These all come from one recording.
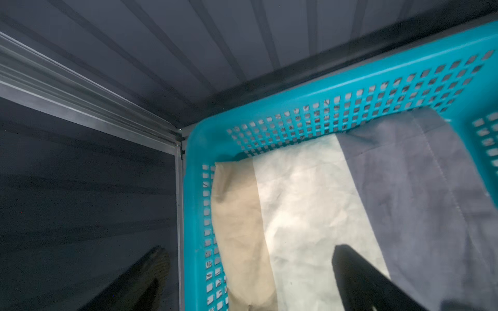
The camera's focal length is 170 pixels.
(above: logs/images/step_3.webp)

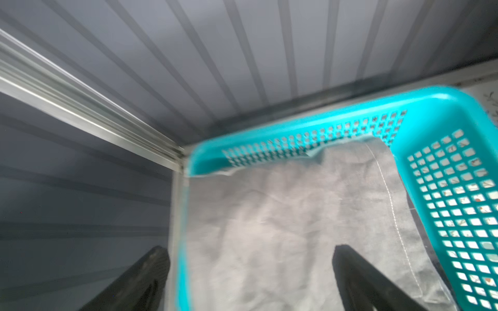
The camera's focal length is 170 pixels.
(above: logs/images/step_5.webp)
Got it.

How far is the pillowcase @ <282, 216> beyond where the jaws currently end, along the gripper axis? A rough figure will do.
Approx. 4 inches.
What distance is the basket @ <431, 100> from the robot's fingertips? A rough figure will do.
Approx. 10 inches.
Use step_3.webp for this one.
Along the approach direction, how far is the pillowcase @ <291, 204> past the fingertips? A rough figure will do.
Approx. 4 inches.
